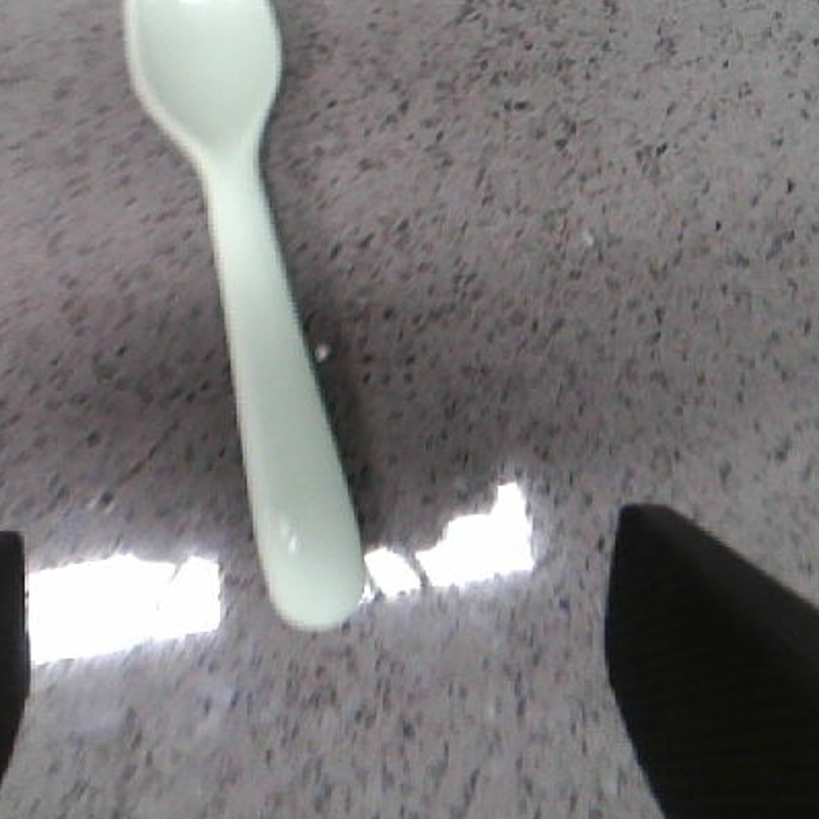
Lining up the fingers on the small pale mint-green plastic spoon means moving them 2 cm to the left and 5 cm up.
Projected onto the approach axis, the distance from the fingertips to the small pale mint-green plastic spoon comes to 13 cm.
